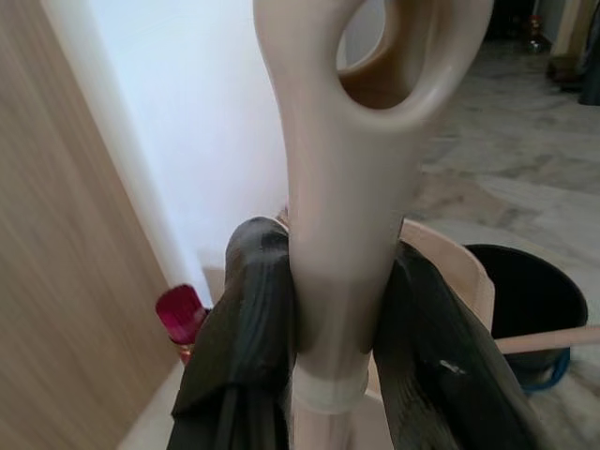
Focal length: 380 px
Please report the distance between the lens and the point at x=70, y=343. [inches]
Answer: Around 28.8 inches
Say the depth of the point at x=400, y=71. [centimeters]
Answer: Around 6.3 centimeters
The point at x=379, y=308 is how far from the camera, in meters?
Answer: Around 0.080 meters
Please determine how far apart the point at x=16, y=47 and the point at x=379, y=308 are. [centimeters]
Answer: Around 76.9 centimeters
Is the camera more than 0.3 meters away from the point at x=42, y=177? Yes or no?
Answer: Yes
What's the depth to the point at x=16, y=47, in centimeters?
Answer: Around 60.8 centimeters
